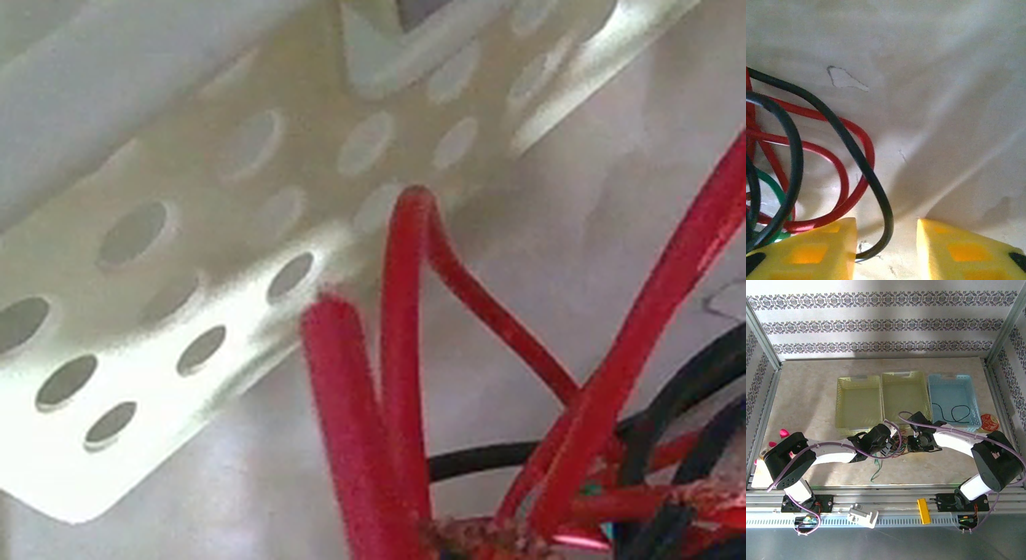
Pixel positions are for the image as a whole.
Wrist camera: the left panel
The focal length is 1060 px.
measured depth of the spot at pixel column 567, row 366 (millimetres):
155
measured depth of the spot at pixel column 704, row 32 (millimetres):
179
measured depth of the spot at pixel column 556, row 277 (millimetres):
162
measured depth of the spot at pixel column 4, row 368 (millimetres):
109
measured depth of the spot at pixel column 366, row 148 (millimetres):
132
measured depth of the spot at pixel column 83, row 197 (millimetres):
99
